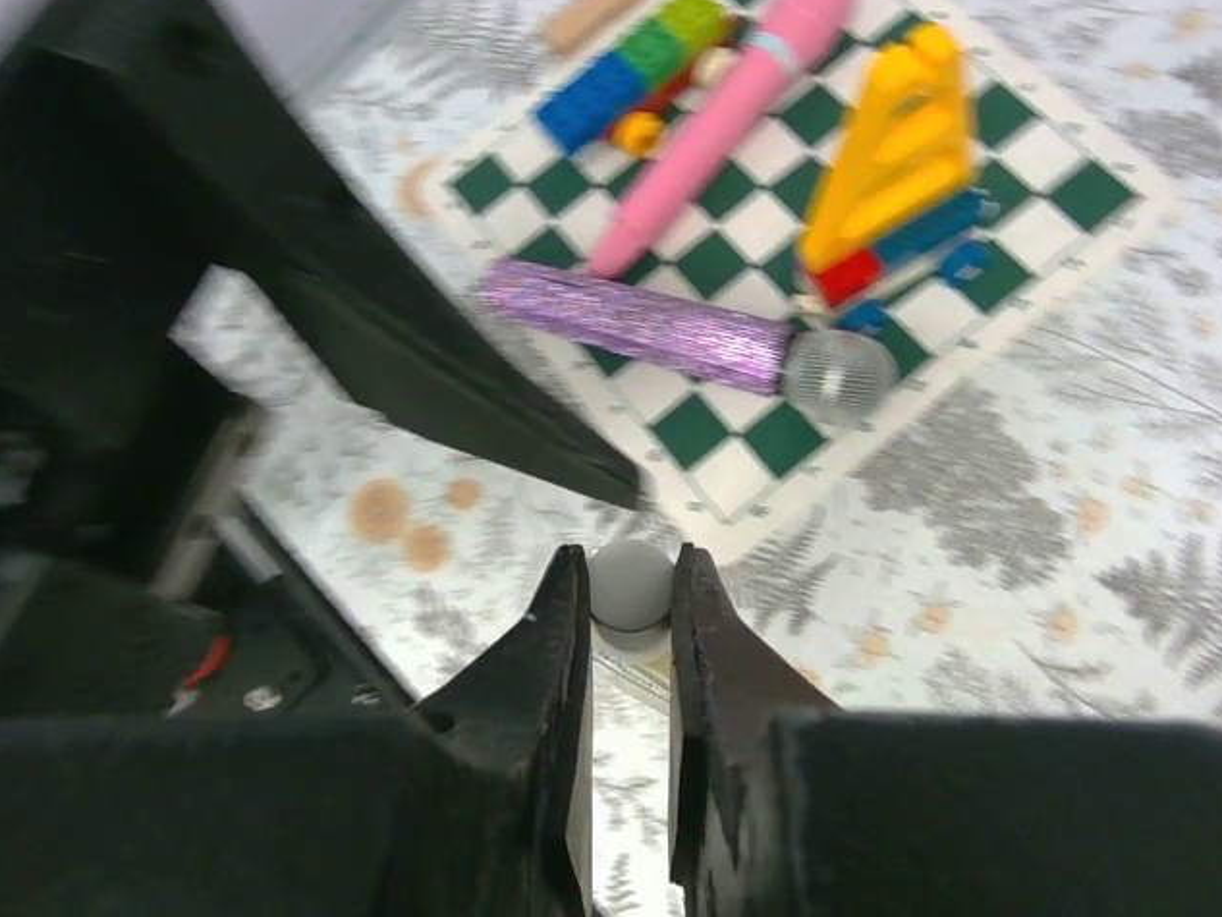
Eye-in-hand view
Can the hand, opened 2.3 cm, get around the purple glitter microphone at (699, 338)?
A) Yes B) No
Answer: B
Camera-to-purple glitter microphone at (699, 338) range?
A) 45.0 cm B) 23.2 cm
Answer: A
